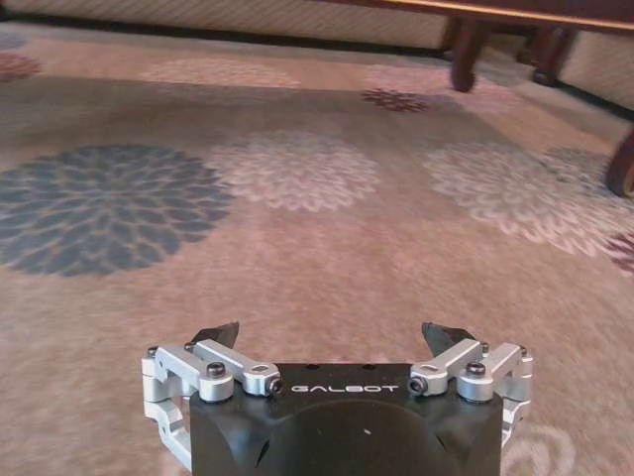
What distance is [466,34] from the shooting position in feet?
4.273

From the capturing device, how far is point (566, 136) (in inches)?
45.05

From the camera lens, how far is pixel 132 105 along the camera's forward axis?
0.924 metres

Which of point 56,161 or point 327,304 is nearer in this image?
point 327,304

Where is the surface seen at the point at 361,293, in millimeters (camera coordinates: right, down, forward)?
(67, 71, 526)

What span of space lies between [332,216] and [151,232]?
0.947 feet

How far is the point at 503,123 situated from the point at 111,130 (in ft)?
3.526

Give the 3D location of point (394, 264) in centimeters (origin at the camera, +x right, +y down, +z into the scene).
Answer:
(12.4, 3.5, 58.3)

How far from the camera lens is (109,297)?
0.468 metres

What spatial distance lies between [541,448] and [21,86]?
1234 millimetres

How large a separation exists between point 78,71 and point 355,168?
2.759ft

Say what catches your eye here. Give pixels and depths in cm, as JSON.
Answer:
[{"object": "navy flower medallion", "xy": [104, 207], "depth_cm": 60.3}]

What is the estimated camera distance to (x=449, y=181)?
81.3 centimetres

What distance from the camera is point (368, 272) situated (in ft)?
1.841

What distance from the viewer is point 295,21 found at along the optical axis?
1542 millimetres

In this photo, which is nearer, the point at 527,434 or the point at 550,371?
the point at 527,434

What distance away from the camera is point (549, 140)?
3.590ft

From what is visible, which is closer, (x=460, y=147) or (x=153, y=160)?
(x=153, y=160)
